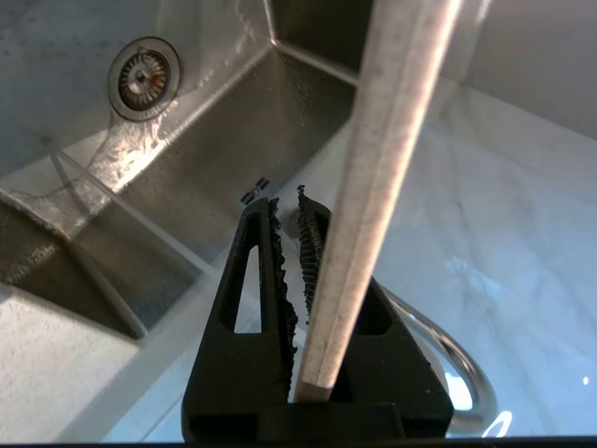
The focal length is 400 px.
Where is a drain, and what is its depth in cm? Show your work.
Location: (145, 67)
Edges: (130, 119), (157, 38)
Apparent span = sqrt((157 - 130)**2 + (119 - 38)**2) = 85 px
Actual span ~ 11.4 cm
Distance = focal length * actual span / apparent span = 400 * 11.4 / 85 = 53.6 cm
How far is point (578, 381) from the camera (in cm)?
47.3
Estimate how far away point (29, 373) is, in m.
0.361
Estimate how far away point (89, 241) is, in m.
0.583
